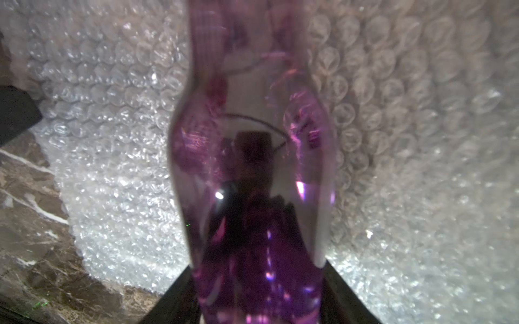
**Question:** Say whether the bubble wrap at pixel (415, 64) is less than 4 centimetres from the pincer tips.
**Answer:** no

